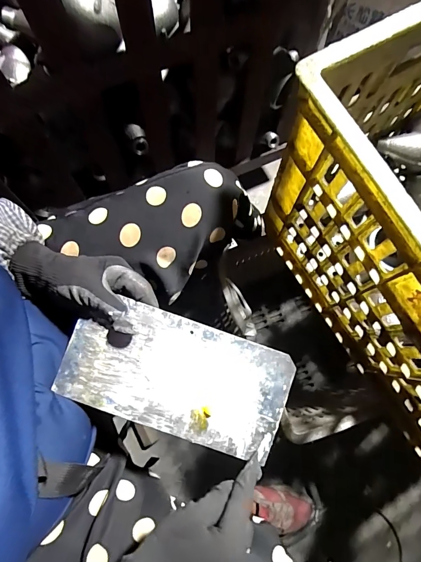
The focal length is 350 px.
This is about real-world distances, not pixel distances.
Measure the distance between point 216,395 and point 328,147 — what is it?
0.27 meters

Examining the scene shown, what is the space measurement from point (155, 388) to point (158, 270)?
5.44 inches

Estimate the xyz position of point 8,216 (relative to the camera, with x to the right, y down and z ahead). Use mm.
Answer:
(-220, -70, 378)

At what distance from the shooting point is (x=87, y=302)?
13.85 inches

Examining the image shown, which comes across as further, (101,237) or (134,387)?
(101,237)

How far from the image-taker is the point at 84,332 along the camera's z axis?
0.37 meters

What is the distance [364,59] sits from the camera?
12.46 inches

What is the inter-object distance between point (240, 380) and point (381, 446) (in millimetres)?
580

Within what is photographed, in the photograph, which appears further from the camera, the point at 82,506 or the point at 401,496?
the point at 401,496

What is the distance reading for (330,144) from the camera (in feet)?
1.04

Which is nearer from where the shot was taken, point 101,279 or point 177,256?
point 101,279

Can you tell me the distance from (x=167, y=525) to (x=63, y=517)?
0.455 ft

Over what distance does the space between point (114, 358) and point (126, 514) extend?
0.18 m

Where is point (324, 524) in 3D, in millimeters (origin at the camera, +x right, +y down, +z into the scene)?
(242, 517, 738)

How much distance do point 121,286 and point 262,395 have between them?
0.19 m

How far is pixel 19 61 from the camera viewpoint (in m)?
0.49

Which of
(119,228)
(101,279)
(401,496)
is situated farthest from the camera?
(401,496)

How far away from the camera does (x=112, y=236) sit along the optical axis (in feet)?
1.33

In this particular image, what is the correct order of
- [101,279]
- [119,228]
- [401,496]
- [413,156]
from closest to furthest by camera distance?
1. [101,279]
2. [119,228]
3. [413,156]
4. [401,496]

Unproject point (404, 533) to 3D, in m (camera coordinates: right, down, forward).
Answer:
(0.403, 0.523, 0.719)

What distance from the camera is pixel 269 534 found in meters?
0.43

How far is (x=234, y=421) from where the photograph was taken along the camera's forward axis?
0.37 meters

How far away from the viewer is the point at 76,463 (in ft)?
1.13
